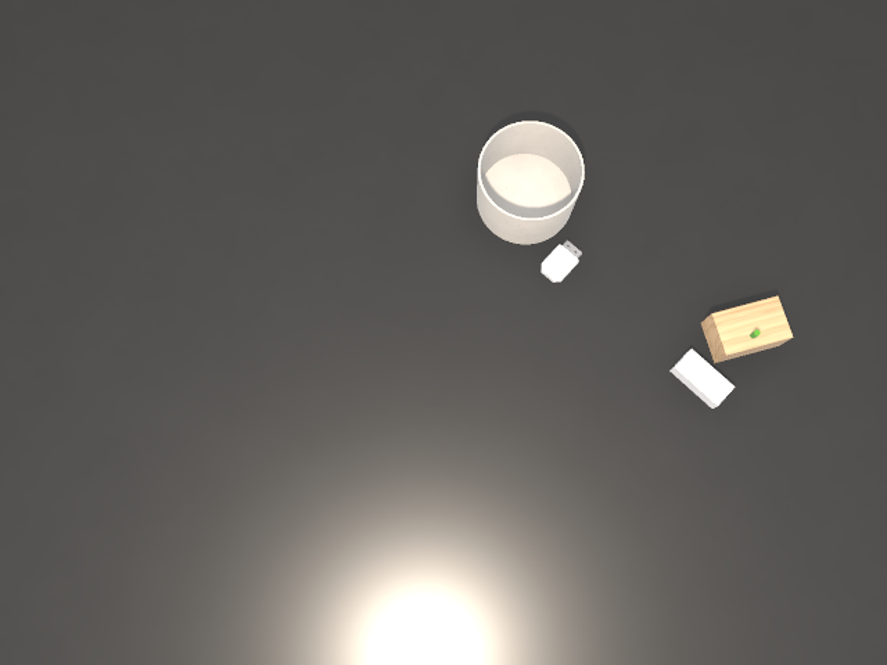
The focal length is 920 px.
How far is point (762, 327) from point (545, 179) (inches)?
10.3 inches
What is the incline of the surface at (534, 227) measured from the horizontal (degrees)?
89°
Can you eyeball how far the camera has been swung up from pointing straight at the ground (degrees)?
13°
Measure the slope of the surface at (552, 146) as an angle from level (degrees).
89°
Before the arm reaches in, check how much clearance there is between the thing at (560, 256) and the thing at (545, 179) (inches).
0.5 inches
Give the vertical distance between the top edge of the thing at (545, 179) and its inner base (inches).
2.7 inches
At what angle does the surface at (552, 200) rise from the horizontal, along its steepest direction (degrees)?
0°
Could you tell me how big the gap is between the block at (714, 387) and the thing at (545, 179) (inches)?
6.9 inches
